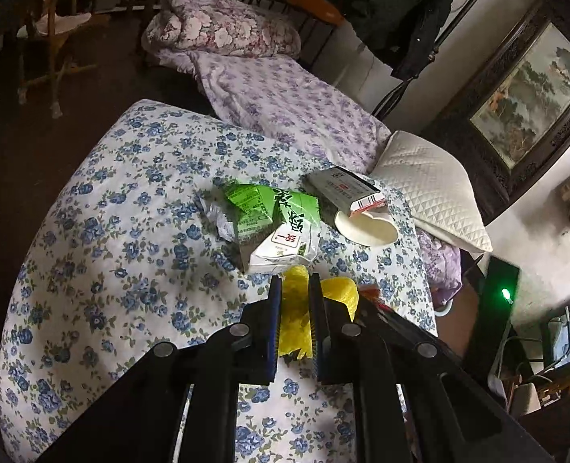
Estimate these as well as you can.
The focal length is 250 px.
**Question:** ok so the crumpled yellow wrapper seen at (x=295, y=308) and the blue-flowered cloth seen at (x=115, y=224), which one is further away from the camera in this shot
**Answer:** the blue-flowered cloth

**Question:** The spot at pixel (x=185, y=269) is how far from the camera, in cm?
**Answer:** 19.9 cm

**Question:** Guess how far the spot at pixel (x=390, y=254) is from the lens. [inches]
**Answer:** 12.6 in

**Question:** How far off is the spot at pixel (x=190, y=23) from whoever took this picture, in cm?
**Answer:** 68.0 cm

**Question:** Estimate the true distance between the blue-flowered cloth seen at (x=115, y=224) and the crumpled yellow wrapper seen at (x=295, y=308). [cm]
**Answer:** 17.9 cm

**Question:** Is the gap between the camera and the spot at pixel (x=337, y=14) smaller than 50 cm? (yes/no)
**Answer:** no

